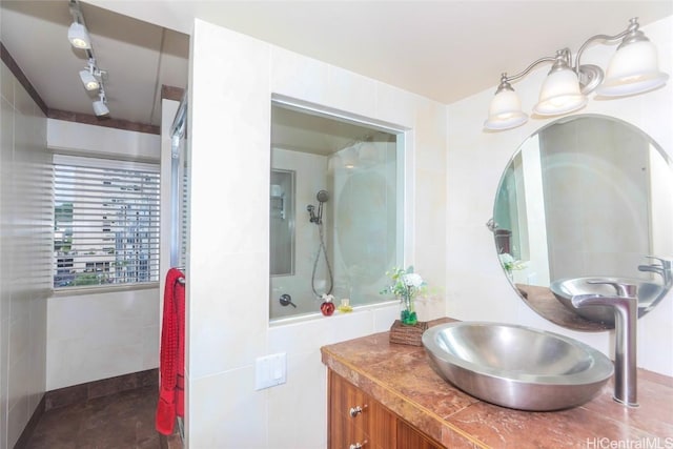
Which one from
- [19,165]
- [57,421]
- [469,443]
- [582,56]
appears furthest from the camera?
[57,421]

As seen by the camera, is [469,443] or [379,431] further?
[379,431]

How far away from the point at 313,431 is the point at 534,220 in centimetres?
133

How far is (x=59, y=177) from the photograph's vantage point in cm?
253

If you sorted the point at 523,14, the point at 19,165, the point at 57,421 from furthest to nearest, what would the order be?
1. the point at 57,421
2. the point at 19,165
3. the point at 523,14

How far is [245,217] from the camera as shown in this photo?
1127mm

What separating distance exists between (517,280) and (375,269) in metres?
0.71

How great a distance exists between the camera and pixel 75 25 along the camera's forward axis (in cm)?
116

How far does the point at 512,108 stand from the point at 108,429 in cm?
314

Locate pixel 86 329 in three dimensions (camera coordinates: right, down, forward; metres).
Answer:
(-2.04, 0.86, 2.51)

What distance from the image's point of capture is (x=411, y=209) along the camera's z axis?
163cm

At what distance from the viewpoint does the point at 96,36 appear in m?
1.45

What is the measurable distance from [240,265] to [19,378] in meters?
1.90

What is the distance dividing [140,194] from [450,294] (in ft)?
9.11

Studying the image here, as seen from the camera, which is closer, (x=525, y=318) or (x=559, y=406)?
(x=559, y=406)

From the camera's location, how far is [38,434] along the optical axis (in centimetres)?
209

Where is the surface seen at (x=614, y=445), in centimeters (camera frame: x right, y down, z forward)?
(64, 51, 71)

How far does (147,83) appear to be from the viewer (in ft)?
6.41

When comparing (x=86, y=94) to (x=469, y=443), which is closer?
(x=469, y=443)

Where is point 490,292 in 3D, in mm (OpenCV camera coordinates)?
(774, 343, 1547)

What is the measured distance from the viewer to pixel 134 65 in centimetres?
173

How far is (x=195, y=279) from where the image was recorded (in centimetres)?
103

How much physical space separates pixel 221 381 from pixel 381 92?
4.63 feet
